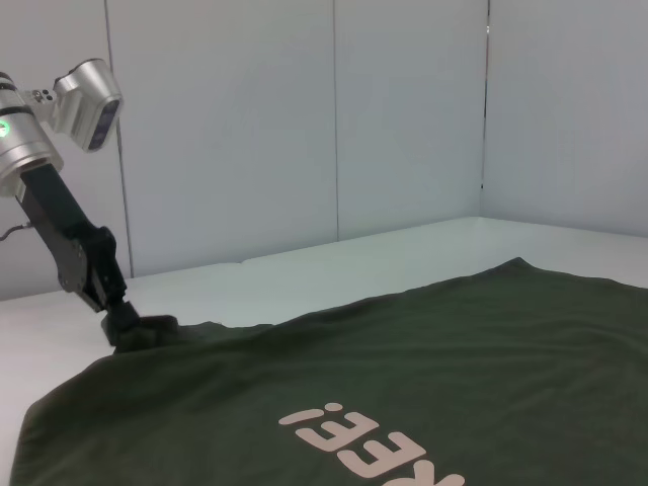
What's the depth of the pale wall panels at (304, 122) in this frame in millimeters? No need to be exact. The photo places the pale wall panels at (304, 122) at a depth of 1060 mm.
What depth would a depth sensor at the camera report for point (401, 403) in millimeters? No need to be exact. Point (401, 403) appears at a camera distance of 466 mm.
Estimate the camera's range to point (520, 165). I need it in millimeters. No need to be exact. The scene depth at point (520, 165) is 1267 mm.
how far apart the pale wall panels at (304, 122) and point (520, 312)
I need it in millimeters. No need to be exact. As the crow flies, the pale wall panels at (304, 122) to point (520, 312) is 541 mm.
Who is nearer to the camera, point (520, 312) or point (261, 431)? Between point (520, 312) and point (261, 431), the lens is nearest to point (261, 431).
How far does point (253, 32) lie from the point of view of this shot in millimeters? No need to be exact. From where the picture was taken, point (253, 32) is about 980 mm away.
how far point (401, 403) from point (503, 148)
I need it in millimeters. No need to be exact. The distance separating point (401, 403) and point (503, 148) is roughly 945 mm.
Work out which of point (249, 211) and point (503, 148) is closer to the camera. Checking point (249, 211) against point (503, 148), the one with less depth is point (249, 211).
